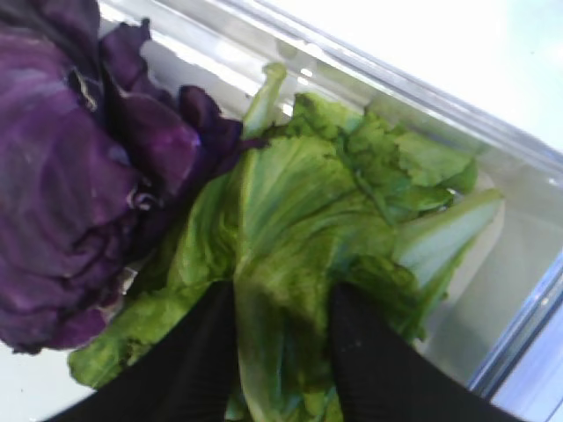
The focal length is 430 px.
What lateral and vertical jog brings the TCP onto the line toward the cabbage at pixel column 106, row 156?
A. left by 44 mm / up by 44 mm
B. right by 44 mm / down by 44 mm
C. right by 44 mm / up by 44 mm
D. left by 44 mm / down by 44 mm
A
How far must I push the gripper forward so the fingertips line up with the cabbage at pixel column 106, row 156?
6 mm
